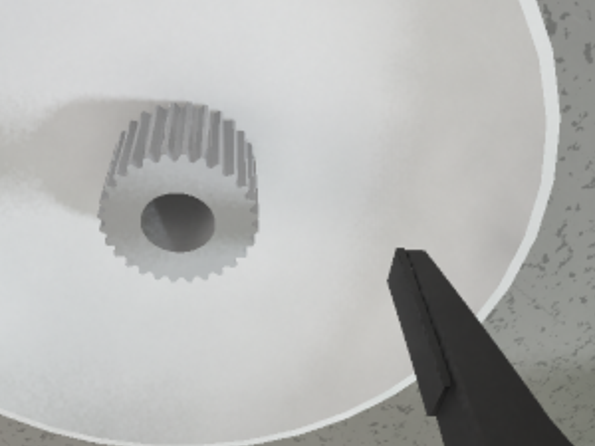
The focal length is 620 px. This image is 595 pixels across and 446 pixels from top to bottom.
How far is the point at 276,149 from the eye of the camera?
0.149 metres

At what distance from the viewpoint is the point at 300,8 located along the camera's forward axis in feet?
0.417

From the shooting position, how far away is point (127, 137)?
13.3 cm

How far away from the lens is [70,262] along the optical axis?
6.44 inches

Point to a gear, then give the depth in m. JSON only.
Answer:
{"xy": [175, 219], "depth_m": 0.144}

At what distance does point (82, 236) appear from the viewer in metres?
0.160

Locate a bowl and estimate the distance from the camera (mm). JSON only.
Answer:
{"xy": [121, 2], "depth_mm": 122}

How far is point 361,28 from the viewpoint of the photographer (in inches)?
5.00

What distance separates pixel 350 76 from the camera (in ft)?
0.450

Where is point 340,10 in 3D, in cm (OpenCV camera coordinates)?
(1.0, -4.5, 12.5)

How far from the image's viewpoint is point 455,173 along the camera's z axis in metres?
0.139
